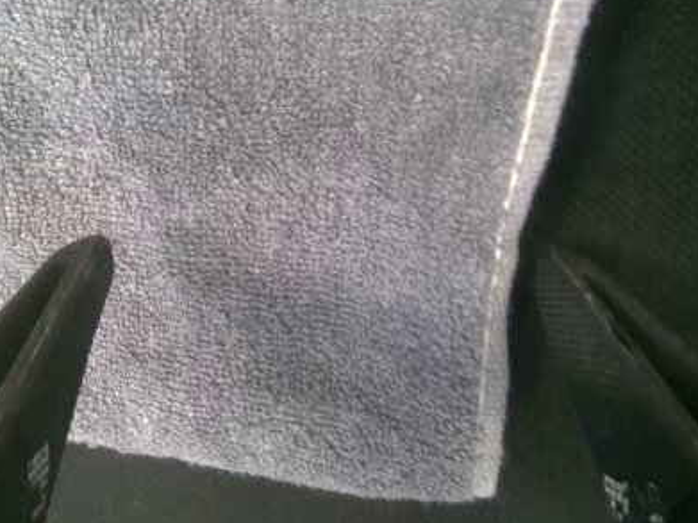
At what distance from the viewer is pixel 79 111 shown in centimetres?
13.5

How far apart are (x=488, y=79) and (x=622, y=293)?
51 millimetres

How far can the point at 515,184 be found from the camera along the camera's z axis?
0.133 metres

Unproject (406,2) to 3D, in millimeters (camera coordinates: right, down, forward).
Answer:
(11, -53, 123)

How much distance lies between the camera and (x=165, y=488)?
17.5 centimetres

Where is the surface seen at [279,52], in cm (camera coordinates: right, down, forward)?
(-1.6, -4.6, 12.8)

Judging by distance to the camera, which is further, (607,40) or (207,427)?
(207,427)

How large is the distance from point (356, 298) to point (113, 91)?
0.076 meters

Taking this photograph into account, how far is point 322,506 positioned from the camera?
6.66 inches

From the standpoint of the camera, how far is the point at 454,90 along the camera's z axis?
12.7 centimetres

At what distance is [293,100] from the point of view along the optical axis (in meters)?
0.131

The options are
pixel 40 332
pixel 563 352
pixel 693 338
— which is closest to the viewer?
pixel 40 332

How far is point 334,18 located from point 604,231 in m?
0.077

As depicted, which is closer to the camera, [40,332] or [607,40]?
[40,332]

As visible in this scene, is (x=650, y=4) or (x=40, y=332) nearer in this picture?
(x=40, y=332)

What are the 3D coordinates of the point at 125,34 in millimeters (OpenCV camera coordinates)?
(-51, -52, 129)

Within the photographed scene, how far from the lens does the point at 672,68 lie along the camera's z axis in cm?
13.0

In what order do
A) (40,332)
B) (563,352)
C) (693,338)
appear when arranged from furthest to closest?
(693,338), (563,352), (40,332)

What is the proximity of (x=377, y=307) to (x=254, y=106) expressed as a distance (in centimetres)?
5.6

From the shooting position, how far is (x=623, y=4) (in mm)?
127

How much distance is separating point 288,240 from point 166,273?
0.108 feet

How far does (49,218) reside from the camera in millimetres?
142

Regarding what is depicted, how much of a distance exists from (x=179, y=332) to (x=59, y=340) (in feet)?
0.203
